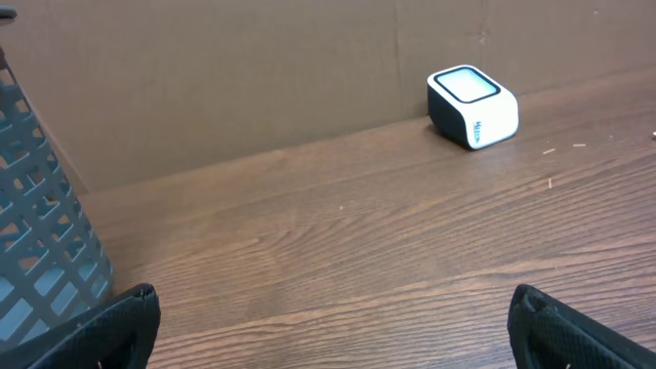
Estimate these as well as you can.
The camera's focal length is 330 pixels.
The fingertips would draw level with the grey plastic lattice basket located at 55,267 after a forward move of 0.14 meters.
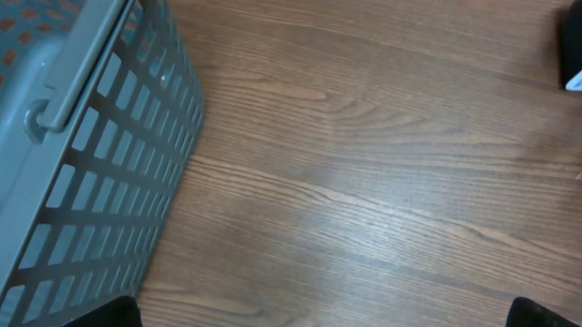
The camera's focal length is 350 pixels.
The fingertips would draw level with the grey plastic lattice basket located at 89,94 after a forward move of 0.12 meters.
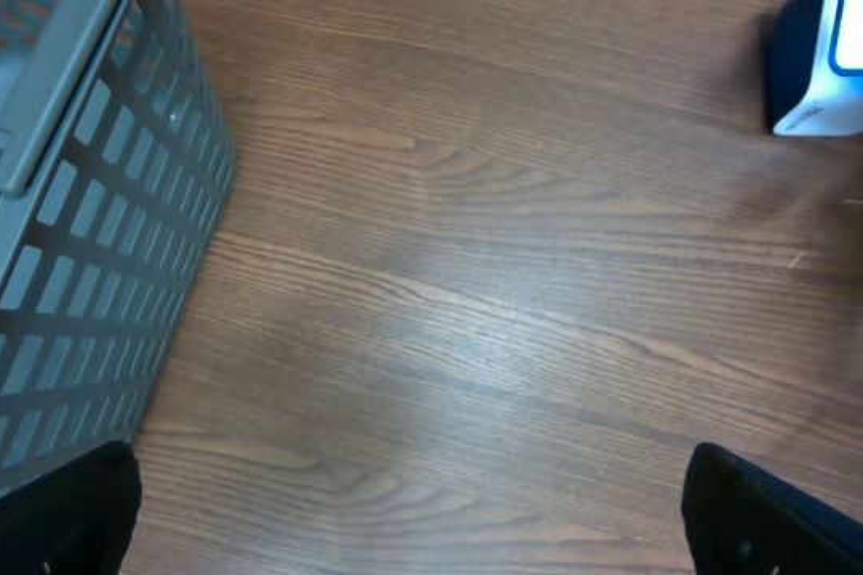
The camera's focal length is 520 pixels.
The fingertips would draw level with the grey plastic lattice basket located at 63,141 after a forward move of 0.12 meters.
